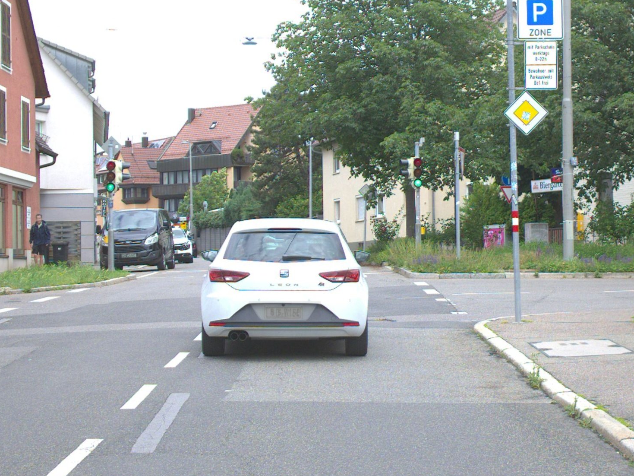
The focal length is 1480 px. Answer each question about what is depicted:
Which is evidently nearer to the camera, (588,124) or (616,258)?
(616,258)

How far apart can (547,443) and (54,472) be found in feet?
10.6

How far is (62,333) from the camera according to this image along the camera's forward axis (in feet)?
62.5

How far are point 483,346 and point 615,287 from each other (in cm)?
1326

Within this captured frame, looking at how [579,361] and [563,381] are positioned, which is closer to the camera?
[563,381]

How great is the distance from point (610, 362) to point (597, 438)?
4.33m

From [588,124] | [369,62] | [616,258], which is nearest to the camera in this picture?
[616,258]

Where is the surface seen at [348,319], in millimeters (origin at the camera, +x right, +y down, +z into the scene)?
(301, 789, 14388)

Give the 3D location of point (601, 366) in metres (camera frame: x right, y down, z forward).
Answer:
(2.67, 1.20, 13.85)

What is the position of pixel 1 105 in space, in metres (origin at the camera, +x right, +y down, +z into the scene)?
(-8.98, -3.73, 42.19)

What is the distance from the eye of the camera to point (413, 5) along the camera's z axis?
48.0m

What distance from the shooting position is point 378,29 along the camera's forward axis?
46.9 metres

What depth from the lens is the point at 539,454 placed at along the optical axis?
30.9 feet

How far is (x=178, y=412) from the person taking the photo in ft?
37.1

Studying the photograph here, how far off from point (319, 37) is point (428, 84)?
234 inches

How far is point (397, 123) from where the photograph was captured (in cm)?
4770

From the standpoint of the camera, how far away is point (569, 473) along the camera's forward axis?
874 centimetres

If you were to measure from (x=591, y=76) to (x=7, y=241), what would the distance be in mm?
17617

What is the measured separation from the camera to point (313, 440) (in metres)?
9.92

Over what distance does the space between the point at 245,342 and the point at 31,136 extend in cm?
3236

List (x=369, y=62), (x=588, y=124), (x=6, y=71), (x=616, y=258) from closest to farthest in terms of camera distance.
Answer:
1. (x=616, y=258)
2. (x=588, y=124)
3. (x=6, y=71)
4. (x=369, y=62)

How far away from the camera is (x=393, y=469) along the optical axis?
8.83 metres
